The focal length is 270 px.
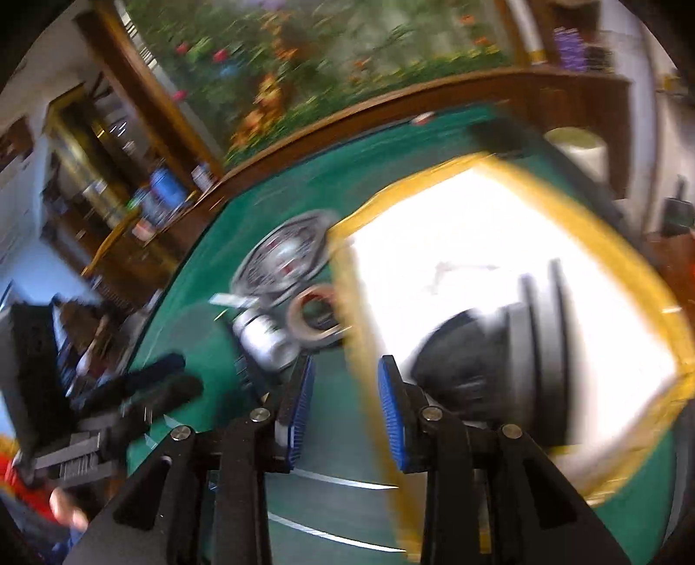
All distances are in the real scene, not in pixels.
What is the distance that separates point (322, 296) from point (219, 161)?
1621 millimetres

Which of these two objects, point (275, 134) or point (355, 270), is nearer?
point (355, 270)

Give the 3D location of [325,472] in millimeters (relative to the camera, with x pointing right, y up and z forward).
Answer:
(-15, -129, 160)

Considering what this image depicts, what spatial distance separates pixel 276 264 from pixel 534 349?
32.3 centimetres

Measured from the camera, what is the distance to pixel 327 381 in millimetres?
210

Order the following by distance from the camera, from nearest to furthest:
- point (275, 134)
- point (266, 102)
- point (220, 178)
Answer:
point (266, 102), point (275, 134), point (220, 178)

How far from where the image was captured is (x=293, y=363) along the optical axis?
0.779ft

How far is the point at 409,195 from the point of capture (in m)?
0.262

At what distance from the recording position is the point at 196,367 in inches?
12.11

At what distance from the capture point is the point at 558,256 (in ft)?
0.535

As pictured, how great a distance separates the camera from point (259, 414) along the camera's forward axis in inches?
3.02

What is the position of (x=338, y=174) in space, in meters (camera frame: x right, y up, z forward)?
(-0.015, 0.229, 0.484)

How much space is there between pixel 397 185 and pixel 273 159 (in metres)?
1.277

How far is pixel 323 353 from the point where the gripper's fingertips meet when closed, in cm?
10.5

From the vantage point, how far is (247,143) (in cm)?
128.6

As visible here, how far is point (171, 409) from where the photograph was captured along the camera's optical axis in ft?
0.378

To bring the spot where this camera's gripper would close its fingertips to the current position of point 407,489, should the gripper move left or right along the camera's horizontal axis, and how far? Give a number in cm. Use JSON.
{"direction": "right", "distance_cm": 3.2}

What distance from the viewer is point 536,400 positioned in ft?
0.391

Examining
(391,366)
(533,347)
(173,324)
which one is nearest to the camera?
(391,366)

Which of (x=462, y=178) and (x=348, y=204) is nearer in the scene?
(x=462, y=178)

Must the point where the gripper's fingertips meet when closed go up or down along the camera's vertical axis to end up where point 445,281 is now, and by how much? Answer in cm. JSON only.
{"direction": "up", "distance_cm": 4.5}

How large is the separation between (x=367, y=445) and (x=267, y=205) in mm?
531

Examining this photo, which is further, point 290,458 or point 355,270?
point 355,270

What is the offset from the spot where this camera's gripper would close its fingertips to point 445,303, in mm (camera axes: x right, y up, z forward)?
(76, 28, 68)

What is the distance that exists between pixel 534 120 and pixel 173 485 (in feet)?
5.038

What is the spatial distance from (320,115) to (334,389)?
1.348 metres

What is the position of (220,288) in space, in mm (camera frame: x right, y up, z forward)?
(-209, 7, 411)
